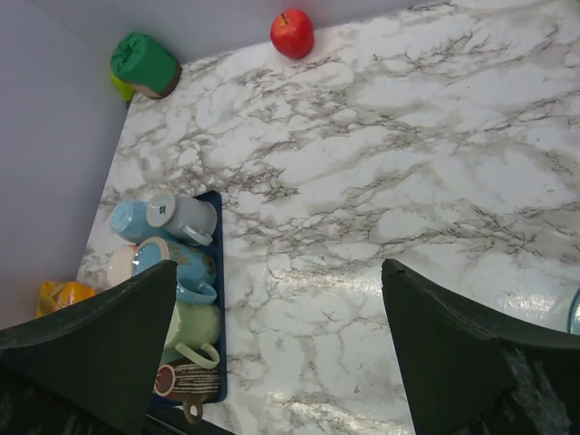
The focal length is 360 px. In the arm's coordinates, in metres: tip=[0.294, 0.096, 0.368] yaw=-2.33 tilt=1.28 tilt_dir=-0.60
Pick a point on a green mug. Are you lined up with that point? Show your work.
Green mug: pixel (194, 326)
Where the gripper would land if lowered vertically: (423, 324)
Offset right in the image ≈ -0.320 m
Offset up in the image ≈ 0.008 m
Image right, in the arm's axes = (cos(yaw), sin(yaw)) = (cos(-2.33), sin(-2.33)) = (-0.688, -0.725)
Image up, in the arm's axes = (-sin(yaw), cos(yaw)) = (0.725, -0.688)
Move = offset right × image right + offset up × image up = -0.320 × (-0.688, -0.725) + 0.008 × (0.725, -0.688) = (0.226, 0.226) m
New position = tip + move = (0.294, 0.096) + (0.226, 0.226) = (0.520, 0.322) m
Distance to move = √(0.226² + 0.226²) = 0.320 m
Lined up (within 0.02 m)? 0.320 ≥ 0.02, so no
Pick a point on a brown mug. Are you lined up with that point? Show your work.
Brown mug: pixel (190, 384)
Where the gripper would land if lowered vertically: (423, 324)
Offset right in the image ≈ -0.320 m
Offset up in the image ≈ -0.073 m
Image right, in the arm's axes = (cos(yaw), sin(yaw)) = (cos(-2.33), sin(-2.33)) = (-0.688, -0.725)
Image up, in the arm's axes = (-sin(yaw), cos(yaw)) = (0.725, -0.688)
Move = offset right × image right + offset up × image up = -0.320 × (-0.688, -0.725) + (-0.073) × (0.725, -0.688) = (0.167, 0.282) m
New position = tip + move = (0.294, 0.096) + (0.167, 0.282) = (0.461, 0.378) m
Distance to move = √(0.167² + 0.282²) = 0.328 m
Lined up (within 0.02 m)? 0.328 ≥ 0.02, so no
